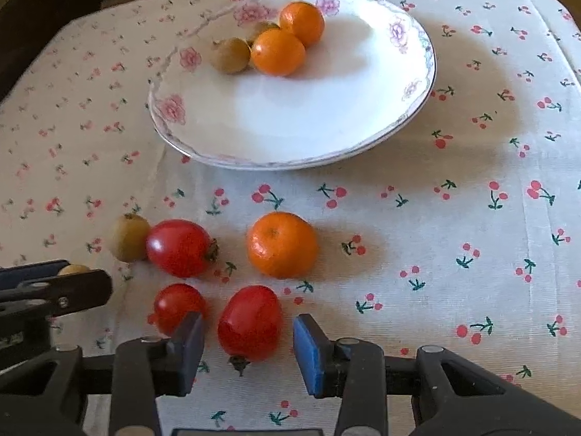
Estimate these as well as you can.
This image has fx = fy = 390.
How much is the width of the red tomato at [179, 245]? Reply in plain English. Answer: Somewhere near 37 millimetres.
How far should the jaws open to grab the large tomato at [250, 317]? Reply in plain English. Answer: Approximately 32 millimetres.
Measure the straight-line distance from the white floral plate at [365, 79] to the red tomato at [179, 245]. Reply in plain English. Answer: That's roughly 161 millimetres.
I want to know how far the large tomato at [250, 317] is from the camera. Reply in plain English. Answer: The depth is 168 millimetres.
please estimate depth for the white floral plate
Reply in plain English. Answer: 232 millimetres, roughly.
